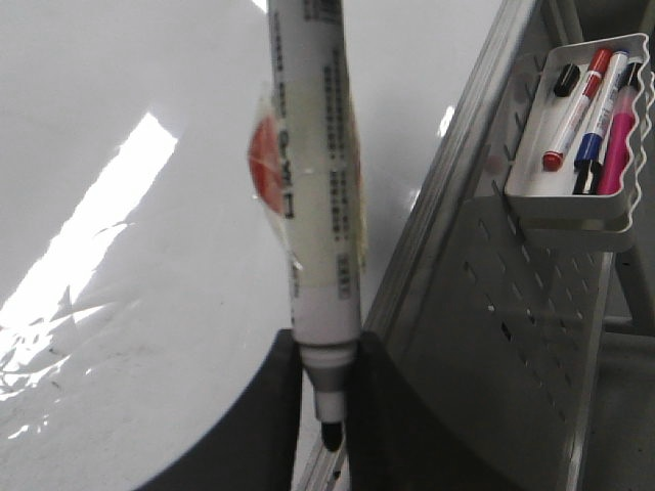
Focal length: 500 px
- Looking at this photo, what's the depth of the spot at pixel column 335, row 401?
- It's roughly 10.7 centimeters from the lens.
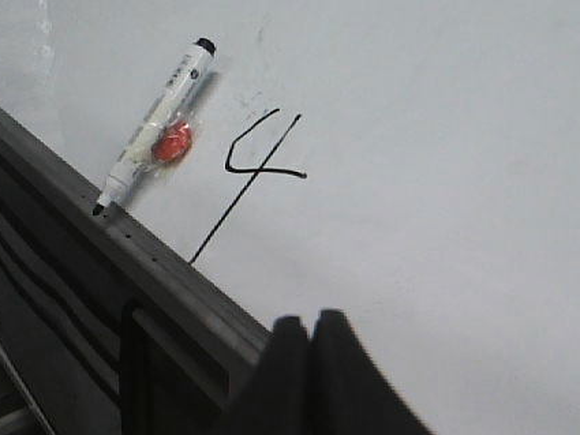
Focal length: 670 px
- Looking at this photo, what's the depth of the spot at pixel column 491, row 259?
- It's roughly 28.3 centimeters from the lens.
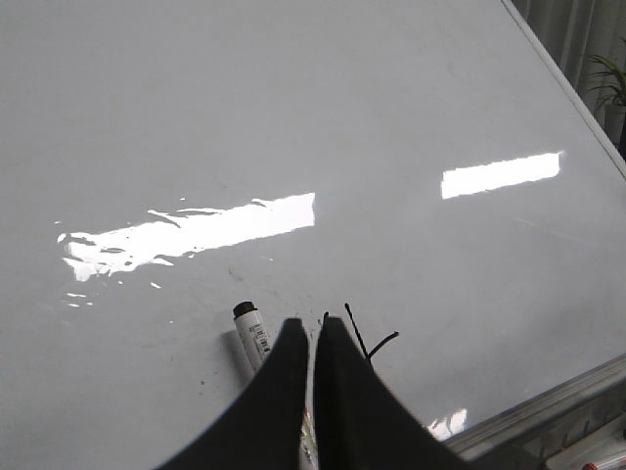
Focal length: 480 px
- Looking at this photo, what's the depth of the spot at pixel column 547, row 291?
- It's roughly 43.5 centimeters from the lens.
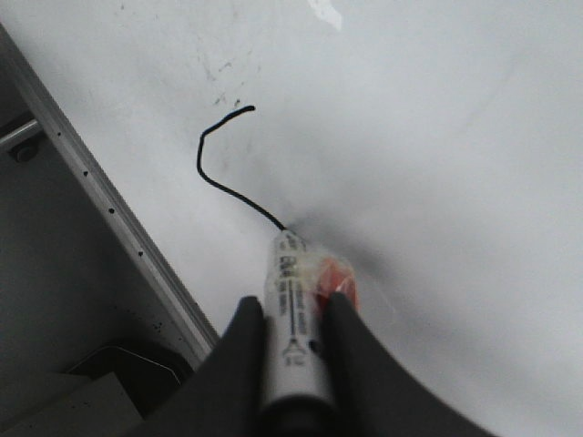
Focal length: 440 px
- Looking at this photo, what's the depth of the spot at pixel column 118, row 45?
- It's roughly 23.7 centimeters from the lens.
